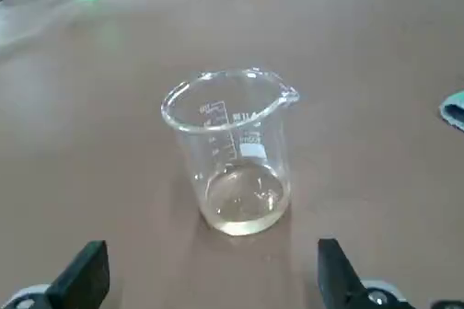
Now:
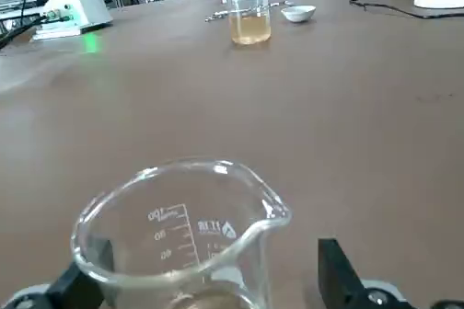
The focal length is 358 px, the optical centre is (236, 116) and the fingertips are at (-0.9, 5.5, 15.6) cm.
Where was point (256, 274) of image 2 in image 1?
[276, 138]
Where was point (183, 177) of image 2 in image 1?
[226, 81]
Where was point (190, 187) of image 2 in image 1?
[230, 88]
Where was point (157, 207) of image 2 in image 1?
[206, 103]
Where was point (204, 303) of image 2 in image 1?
[239, 172]
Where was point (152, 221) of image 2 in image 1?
[202, 113]
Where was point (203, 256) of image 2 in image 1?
[237, 140]
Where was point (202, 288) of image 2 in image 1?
[237, 161]
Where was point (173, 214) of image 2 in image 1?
[216, 109]
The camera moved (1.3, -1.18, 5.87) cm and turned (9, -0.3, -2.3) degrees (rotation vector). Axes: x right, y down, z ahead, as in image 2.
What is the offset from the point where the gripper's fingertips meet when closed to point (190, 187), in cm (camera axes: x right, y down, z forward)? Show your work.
Match in image 1: (230, 88)
Lens distortion: small
Without the rotation = (230, 88) rotated by (-9, 0.3, 2.3) degrees = (232, 144)
Disparity in y = 144 − 187 = -43 px
Pixels from centre = 144 − 116 = 28 px
Depth = (focal length × move down − pixels from centre × move ahead) / disparity = (358 × (-1.18) − 28 × 5.87) / (-43) = (-422.44 − 164.36) / (-43) = -586.8 / (-43) = 13.6 cm
Right of the camera = (x − centre x) × depth / focal length = (190 − 236) × 13.6 / 358 = -1.7 cm
Down from the camera = (y − centre y) × depth / focal length = (187 − 116) × 13.6 / 358 = 2.7 cm
Offset = (right, down, depth) − fingertips = (-1.7, 2.7, 13.6) − (-0.9, 5.5, 15.6) = (-0.8, -2.8, -2.0) cm
If I closed now, would that point be between the fingertips? no
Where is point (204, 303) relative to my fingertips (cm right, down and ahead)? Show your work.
Match in image 1: (239, 172)
Lens distortion: small
Without the rotation = (239, 172) rotated by (-9, 0.3, 2.3) degrees = (238, 232)
Disparity in y = 232 − 303 = -71 px
Pixels from centre = 232 − 116 = 116 px
Depth = (focal length × move down − pixels from centre × move ahead) / disparity = (358 × (-1.18) − 116 × 5.87) / (-71) = (-422.44 − 680.92) / (-71) = -1103.36 / (-71) = 15.5 cm
Right of the camera = (x − centre x) × depth / focal length = (204 − 236) × 15.5 / 358 = -1.4 cm
Down from the camera = (y − centre y) × depth / focal length = (303 − 116) × 15.5 / 358 = 8.1 cm
Offset = (right, down, depth) − fingertips = (-1.4, 8.1, 15.5) − (-0.9, 5.5, 15.6) = (-0.5, 2.6, -0.1) cm
If I closed now, would that point be between the fingertips? no
